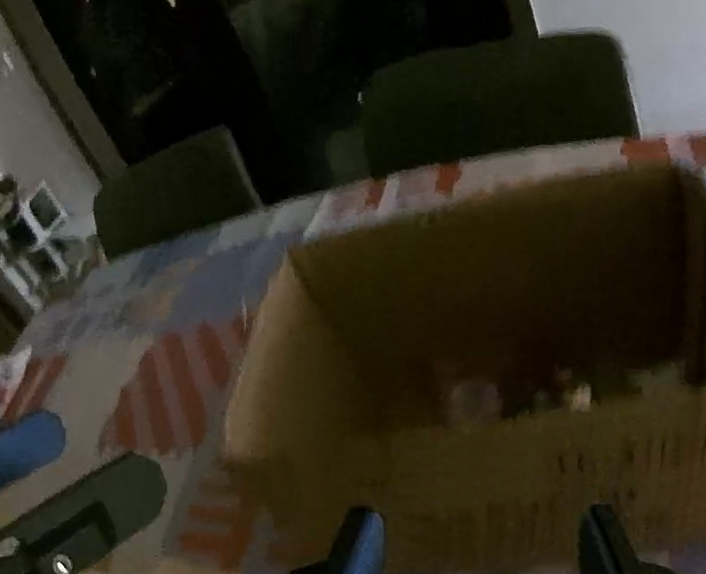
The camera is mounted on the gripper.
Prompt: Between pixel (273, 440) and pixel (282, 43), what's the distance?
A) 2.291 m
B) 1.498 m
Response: B) 1.498 m

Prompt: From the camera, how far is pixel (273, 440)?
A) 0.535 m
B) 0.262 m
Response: B) 0.262 m

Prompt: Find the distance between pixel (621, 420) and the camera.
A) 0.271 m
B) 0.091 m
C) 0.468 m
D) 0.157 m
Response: D) 0.157 m

